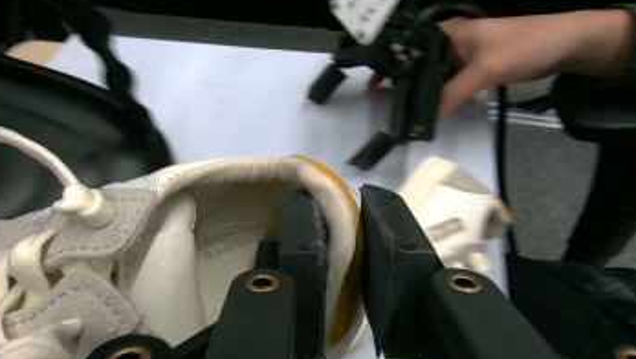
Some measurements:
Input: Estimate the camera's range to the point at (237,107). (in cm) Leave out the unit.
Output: 41.1
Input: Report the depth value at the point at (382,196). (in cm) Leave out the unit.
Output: 10.0
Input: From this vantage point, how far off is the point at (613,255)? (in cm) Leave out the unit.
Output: 48.3
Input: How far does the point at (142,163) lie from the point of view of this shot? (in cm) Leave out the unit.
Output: 23.6
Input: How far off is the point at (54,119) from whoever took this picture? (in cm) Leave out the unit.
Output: 23.1
